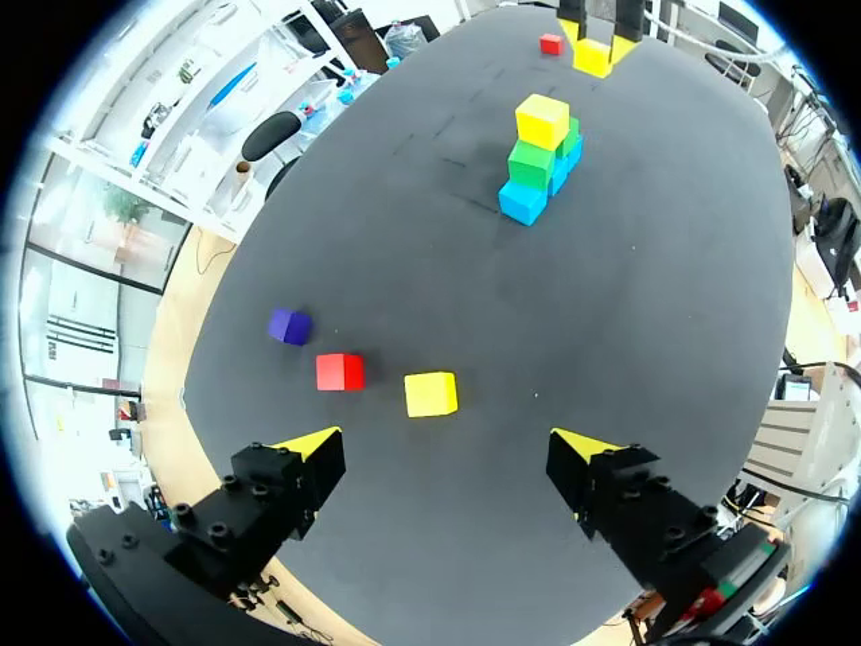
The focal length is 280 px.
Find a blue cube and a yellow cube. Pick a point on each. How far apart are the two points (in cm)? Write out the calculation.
Blue cube: at (521, 202), depth ≈ 20.2 cm
Yellow cube: at (432, 390), depth ≈ 19.3 cm
Difference in the image plane ≈ 15.9 cm
Depth difference = 20.2 - 19.3 = 0.9 cm
Total distance = √(difference in the image plane² + depth difference²) = √(15.9² + 0.9²) = 15.9 cm
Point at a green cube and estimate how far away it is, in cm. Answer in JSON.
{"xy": [530, 162], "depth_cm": 17.5}
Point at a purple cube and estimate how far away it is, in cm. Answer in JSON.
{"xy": [288, 326], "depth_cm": 24.5}
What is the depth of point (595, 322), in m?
0.198
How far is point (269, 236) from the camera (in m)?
0.318
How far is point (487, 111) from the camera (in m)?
0.263
